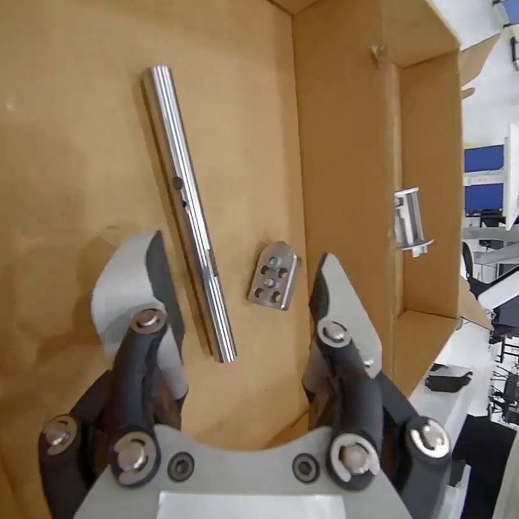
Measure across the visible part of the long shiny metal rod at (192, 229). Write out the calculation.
Actual size ≈ 15.2 cm
Endpoints: (154, 66), (223, 361)
Apparent size = √((223 − 154)² + (361 − 66)²) = 303 px
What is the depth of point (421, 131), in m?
0.341
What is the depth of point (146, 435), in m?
0.062
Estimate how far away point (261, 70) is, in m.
0.185
